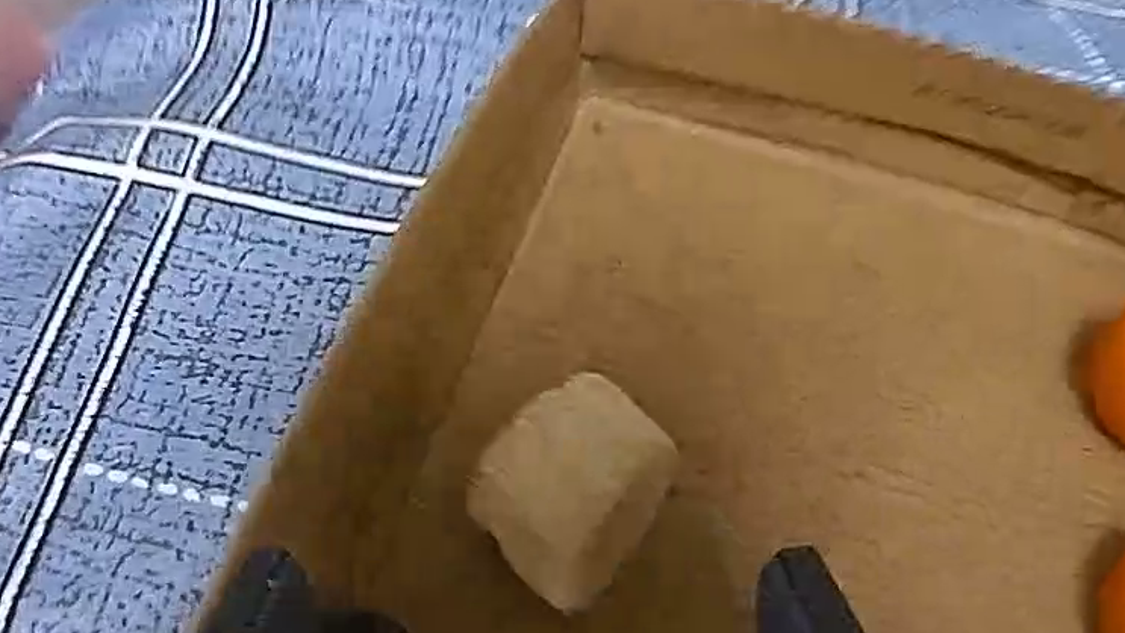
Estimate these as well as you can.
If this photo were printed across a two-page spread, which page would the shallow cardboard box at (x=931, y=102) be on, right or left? right
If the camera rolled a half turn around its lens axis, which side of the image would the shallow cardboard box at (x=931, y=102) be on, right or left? left
